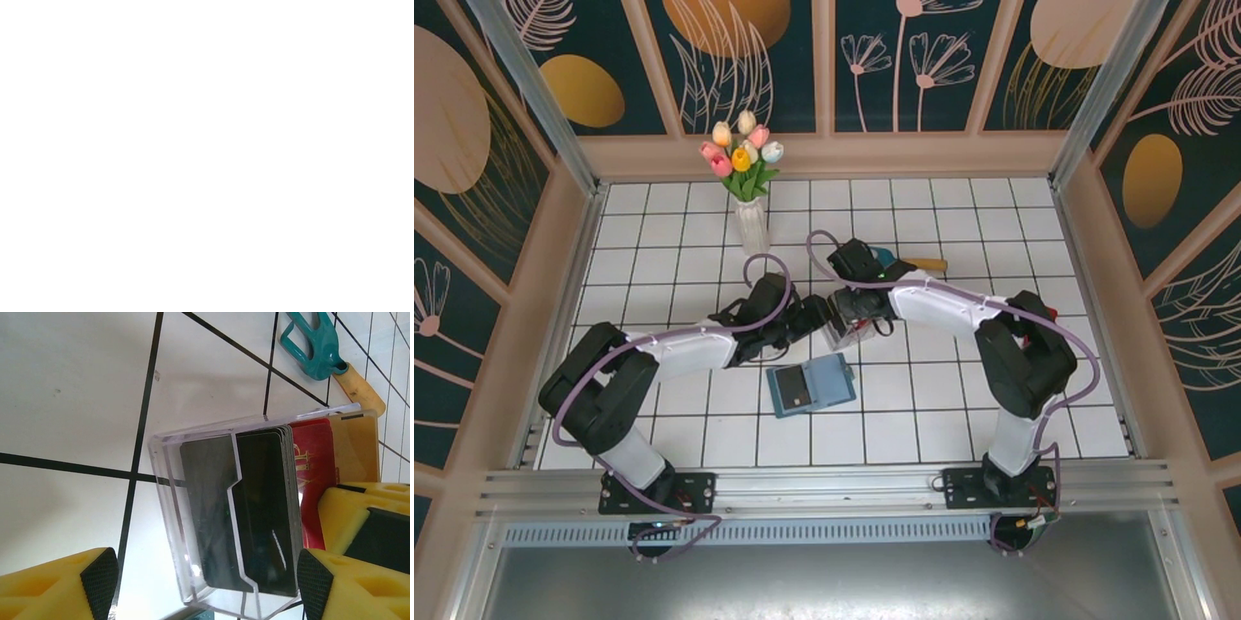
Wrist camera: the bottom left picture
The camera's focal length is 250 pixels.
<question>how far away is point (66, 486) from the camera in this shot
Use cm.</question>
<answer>Depth: 11.2cm.</answer>
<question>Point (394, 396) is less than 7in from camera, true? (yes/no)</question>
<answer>No.</answer>
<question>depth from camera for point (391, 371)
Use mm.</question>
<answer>I'd say 402mm.</answer>
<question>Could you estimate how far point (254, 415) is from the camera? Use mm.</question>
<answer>191mm or so.</answer>
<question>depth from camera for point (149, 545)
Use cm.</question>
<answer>It's 13.9cm away.</answer>
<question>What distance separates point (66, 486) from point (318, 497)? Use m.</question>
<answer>approx 0.130m</answer>
